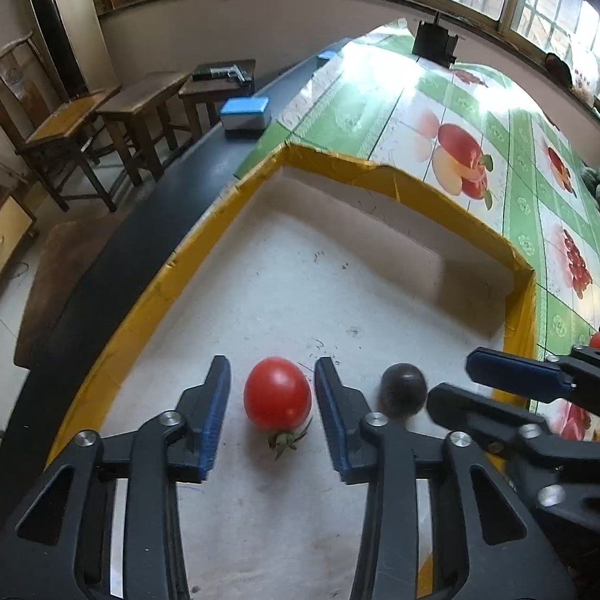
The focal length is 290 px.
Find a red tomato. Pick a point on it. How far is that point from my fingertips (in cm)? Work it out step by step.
Where the fingertips would meet: at (270, 372), depth ≈ 13.1 cm
Red tomato: at (278, 391), depth ≈ 10.8 cm
Forward = object depth - fingertip depth = 10.8 - 13.1 = -2.3 cm
Right of the fingertips ≈ 0.3 cm
Down from the fingertips ≈ 0.2 cm
Straight-line distance = √(forward² + right² + down²) = √((-2.3)² + 0.3² + 0.2²) = 2.3 cm
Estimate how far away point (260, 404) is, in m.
0.108
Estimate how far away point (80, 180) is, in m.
1.273
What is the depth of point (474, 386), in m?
0.141
